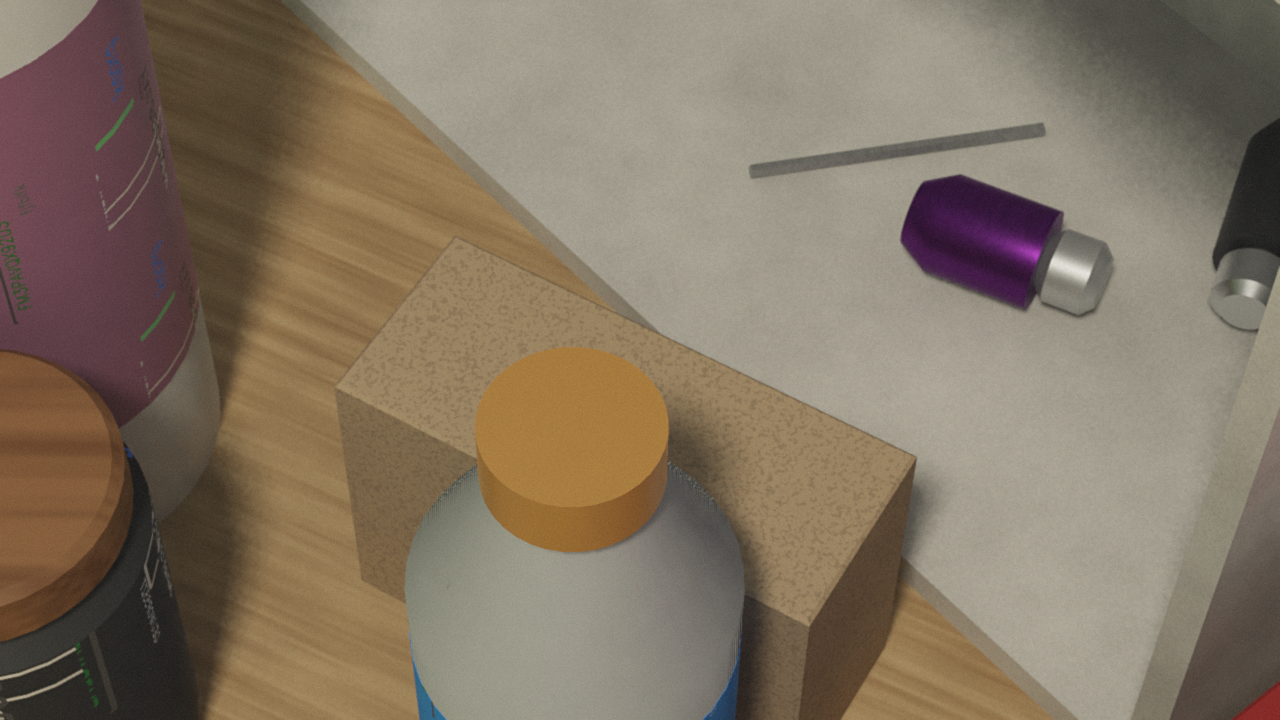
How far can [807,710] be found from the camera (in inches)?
20.67

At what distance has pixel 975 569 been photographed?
1.887 feet

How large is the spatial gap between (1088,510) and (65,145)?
0.232m

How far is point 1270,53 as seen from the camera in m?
0.649

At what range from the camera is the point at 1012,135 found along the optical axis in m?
0.641

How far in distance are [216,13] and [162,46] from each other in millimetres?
16

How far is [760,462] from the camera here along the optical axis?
0.511 m

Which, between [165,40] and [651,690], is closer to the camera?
[651,690]

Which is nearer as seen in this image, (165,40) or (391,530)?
(391,530)

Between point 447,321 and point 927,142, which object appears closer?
point 447,321

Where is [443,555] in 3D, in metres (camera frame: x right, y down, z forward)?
(-0.032, 0.032, 0.447)

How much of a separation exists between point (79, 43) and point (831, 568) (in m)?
0.163

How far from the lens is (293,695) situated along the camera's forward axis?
1.853ft

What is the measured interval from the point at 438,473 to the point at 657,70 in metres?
0.165

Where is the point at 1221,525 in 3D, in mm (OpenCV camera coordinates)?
(100, 29, 471)

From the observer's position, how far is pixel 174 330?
0.555 m

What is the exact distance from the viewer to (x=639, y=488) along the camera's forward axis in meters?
0.417
